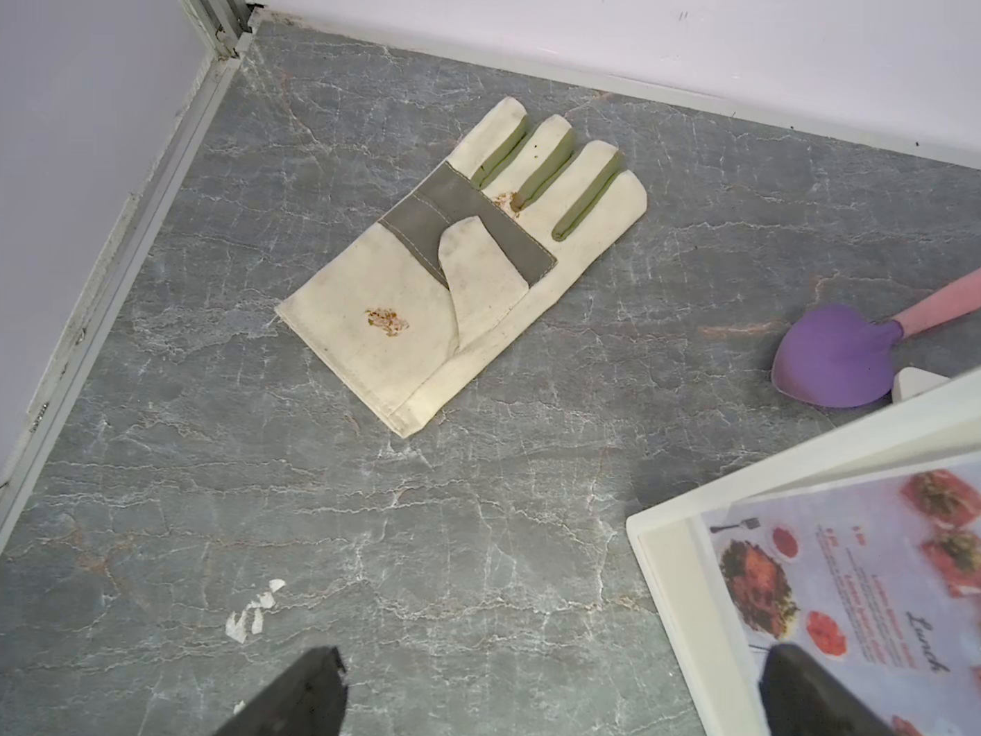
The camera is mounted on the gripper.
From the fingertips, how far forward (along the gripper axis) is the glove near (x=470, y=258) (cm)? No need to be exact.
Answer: 28 centimetres.
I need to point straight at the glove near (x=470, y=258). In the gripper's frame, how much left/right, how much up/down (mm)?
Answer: Left: 52 millimetres, up: 27 millimetres.
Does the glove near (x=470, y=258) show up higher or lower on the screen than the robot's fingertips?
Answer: Higher.
